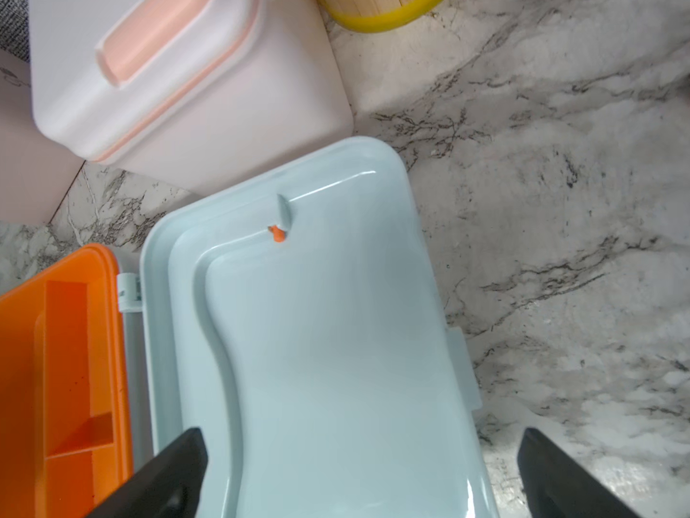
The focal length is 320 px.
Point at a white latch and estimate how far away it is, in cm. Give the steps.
Location: (126, 280)
Opposite edges: (128, 272), (130, 312)
Size in the image = sqrt((130 - 128)**2 + (312 - 272)**2) = 40 px
Real size ~ 2.2 cm
Depth = focal length * real size / size in the image = 320 * 2.2 / 40 = 17.6 cm
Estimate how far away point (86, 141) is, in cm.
18.4
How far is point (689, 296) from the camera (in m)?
0.183
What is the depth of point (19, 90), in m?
0.416
